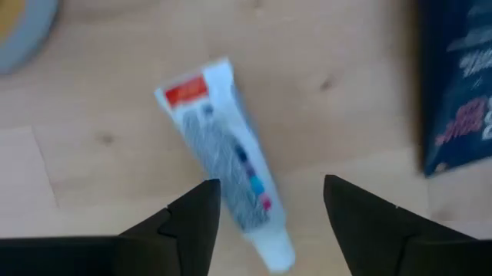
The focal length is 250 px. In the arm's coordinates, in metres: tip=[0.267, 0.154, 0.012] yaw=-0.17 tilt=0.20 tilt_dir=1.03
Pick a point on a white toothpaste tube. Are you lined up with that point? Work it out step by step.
White toothpaste tube: at (227, 165)
Where the gripper would land: (269, 179)
Gap right in the picture ~ -0.019 m
Gap up in the picture ~ 0.007 m
Picture right, in the arm's axes = (cos(yaw), sin(yaw)) = (cos(-0.17), sin(-0.17)) = (0.986, -0.169)
Picture up, in the arm's axes = (-sin(yaw), cos(yaw)) = (0.169, 0.986)
Move = gap right * picture right + gap up * picture up = -0.019 * (0.986, -0.169) + 0.007 * (0.169, 0.986) = (-0.018, 0.010) m
Goal = tip + move = (0.267, 0.154) + (-0.018, 0.010) = (0.249, 0.164) m
Length of the move = sqrt((-0.018)**2 + 0.010**2) = 0.021 m
Lined up (within 0.02 m)? 0.021 >= 0.02, so no
